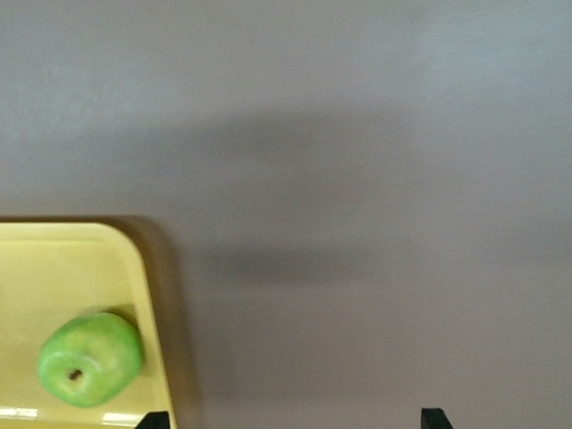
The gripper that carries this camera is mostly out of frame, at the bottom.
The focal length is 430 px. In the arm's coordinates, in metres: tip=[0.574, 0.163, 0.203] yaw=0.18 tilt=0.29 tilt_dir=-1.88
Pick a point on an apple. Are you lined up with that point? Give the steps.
Apple: pixel (90, 360)
Where the gripper would land: (343, 245)
Offset right in the image ≈ -0.203 m
Offset up in the image ≈ -0.085 m
Image right, in the arm's axes = (cos(yaw), sin(yaw)) = (cos(0.18), sin(0.18)) = (0.984, 0.179)
Image up, in the arm's axes = (-sin(yaw), cos(yaw)) = (-0.179, 0.984)
Move = offset right × image right + offset up × image up = -0.203 × (0.984, 0.179) + (-0.085) × (-0.179, 0.984) = (-0.185, -0.120) m
Goal = tip + move = (0.574, 0.163) + (-0.185, -0.120) = (0.389, 0.043) m
Length of the move = √((-0.185)² + (-0.120)²) = 0.221 m
Lined up (within 0.02 m)? 0.221 ≥ 0.02, so no
